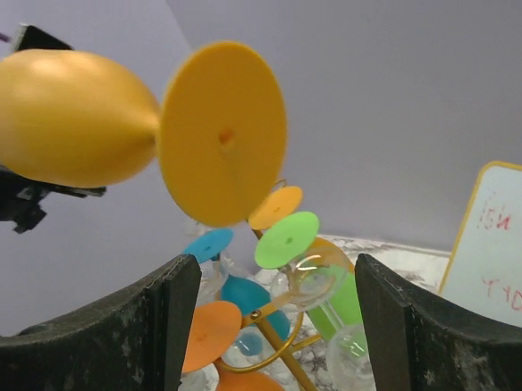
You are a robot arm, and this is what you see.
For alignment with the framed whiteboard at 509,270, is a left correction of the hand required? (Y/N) N
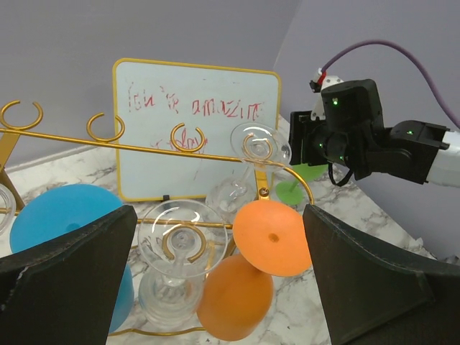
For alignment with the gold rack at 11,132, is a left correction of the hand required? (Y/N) Y
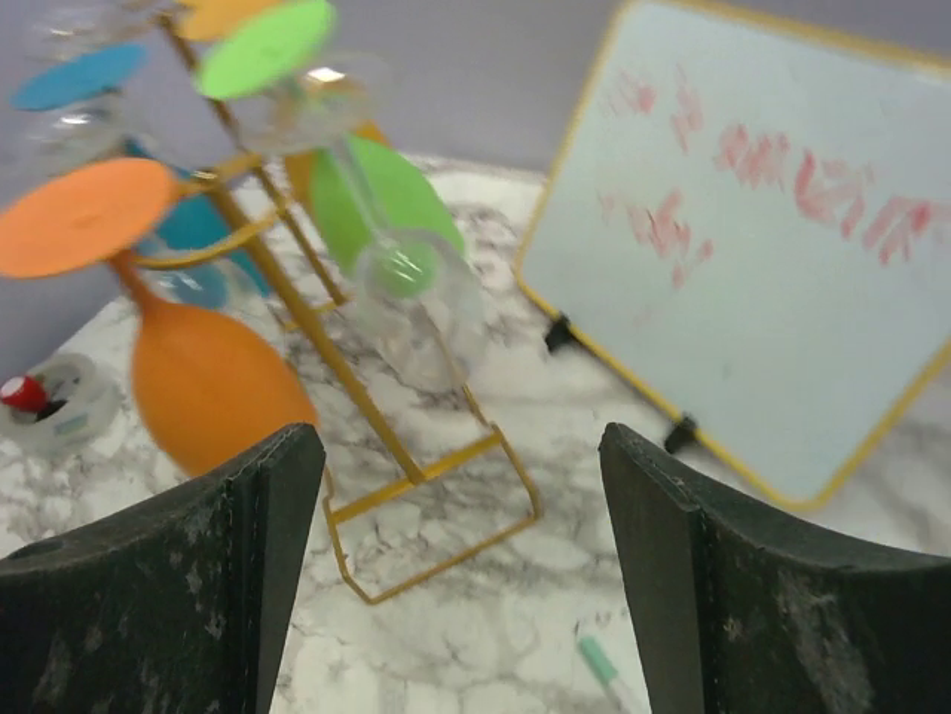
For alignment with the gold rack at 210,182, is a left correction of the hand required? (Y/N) Y
